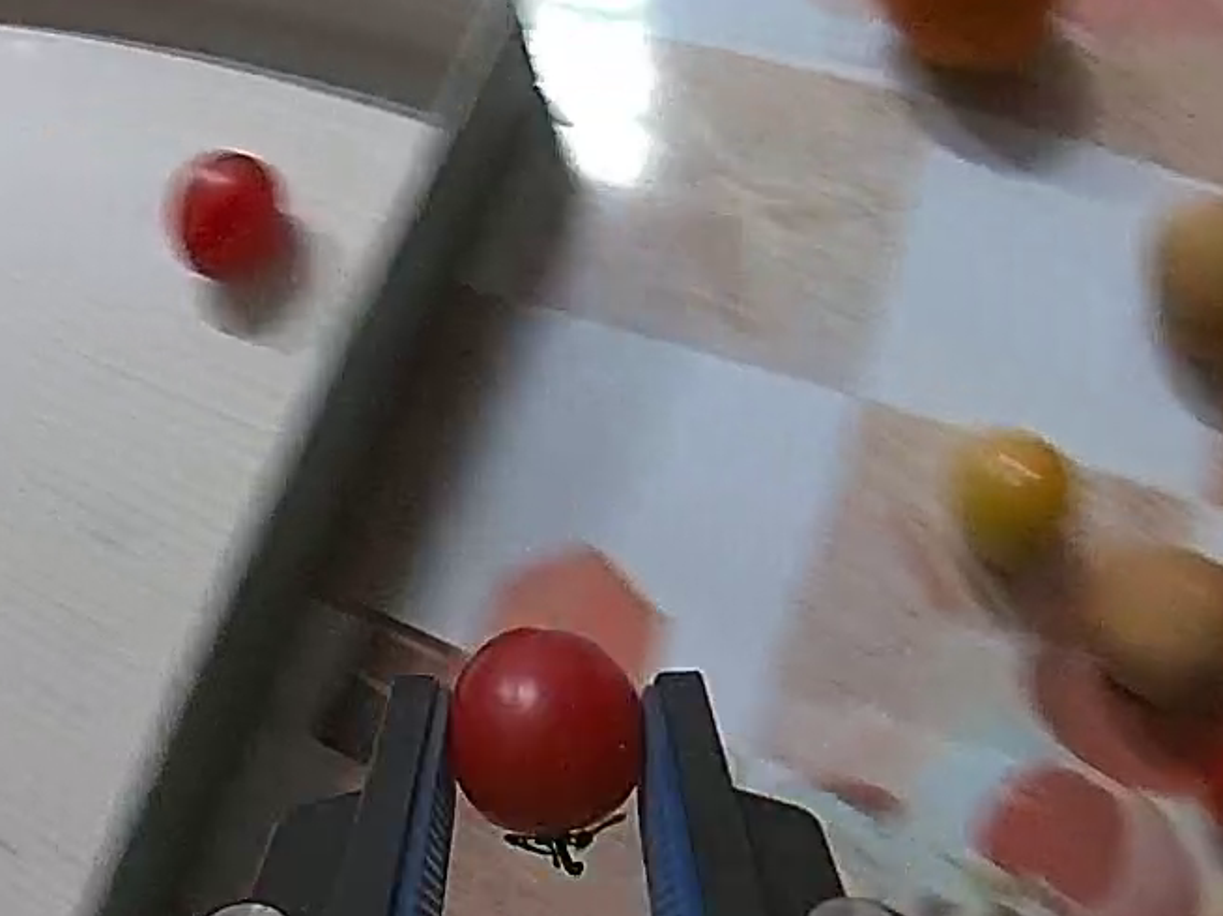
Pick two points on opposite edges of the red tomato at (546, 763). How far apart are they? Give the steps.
Actual span ≈ 2.3 cm
Edge pixels: (546, 629), (546, 845)
Span in the image = 845 − 629 = 216 px
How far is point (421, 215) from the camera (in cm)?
18.5
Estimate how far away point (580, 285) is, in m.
0.208
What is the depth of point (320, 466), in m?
0.182
